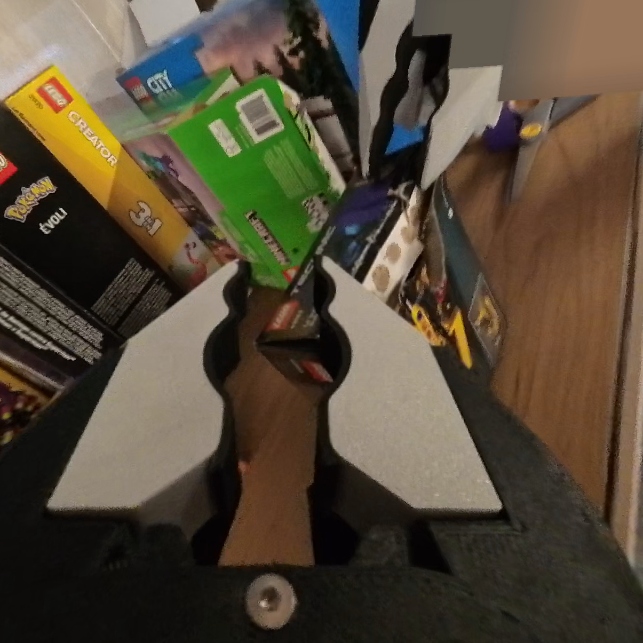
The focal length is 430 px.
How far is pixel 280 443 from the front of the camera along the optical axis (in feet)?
1.064

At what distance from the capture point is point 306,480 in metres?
0.297

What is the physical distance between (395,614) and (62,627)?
3.7 centimetres

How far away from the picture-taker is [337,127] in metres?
0.359

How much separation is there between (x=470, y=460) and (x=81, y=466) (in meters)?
0.063

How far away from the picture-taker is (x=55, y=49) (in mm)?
548

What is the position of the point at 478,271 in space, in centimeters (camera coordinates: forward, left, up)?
(25.6, -8.8, 3.0)

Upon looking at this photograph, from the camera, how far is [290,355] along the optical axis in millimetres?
169

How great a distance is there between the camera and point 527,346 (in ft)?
0.950

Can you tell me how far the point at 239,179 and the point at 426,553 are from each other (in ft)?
1.060

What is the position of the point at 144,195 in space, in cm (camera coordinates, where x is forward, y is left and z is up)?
(37.2, 16.3, 11.6)

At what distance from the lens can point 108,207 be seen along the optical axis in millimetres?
346

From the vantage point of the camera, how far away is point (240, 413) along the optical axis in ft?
1.181

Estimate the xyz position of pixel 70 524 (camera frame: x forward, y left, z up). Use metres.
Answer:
(0.060, 0.037, -0.029)

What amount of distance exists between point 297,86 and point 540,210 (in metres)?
0.218

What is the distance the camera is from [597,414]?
0.250m
